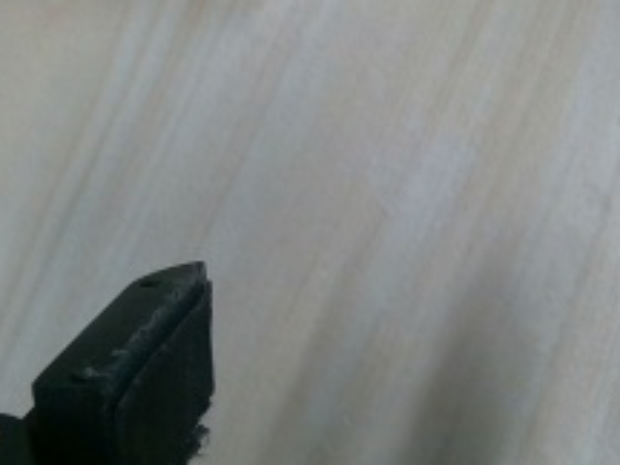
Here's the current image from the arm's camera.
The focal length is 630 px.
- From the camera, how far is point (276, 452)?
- around 5.3 inches
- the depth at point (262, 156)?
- around 5.9 inches
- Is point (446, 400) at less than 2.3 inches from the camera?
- nope
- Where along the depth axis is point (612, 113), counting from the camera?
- around 5.7 inches
